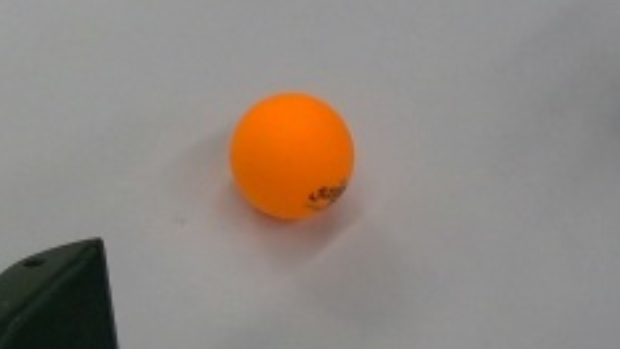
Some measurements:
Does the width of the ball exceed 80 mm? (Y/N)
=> N
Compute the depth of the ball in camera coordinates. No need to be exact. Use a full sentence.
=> From where the picture was taken, the ball is about 173 mm away.
